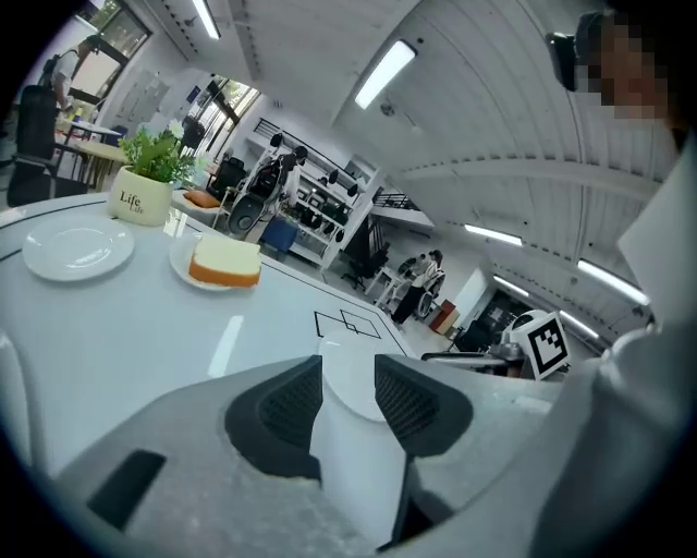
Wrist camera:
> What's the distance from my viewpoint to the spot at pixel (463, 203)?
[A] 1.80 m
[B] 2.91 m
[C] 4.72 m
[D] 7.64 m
B
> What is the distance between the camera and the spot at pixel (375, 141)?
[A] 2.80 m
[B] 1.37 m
A
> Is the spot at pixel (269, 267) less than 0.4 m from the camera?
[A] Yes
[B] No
A
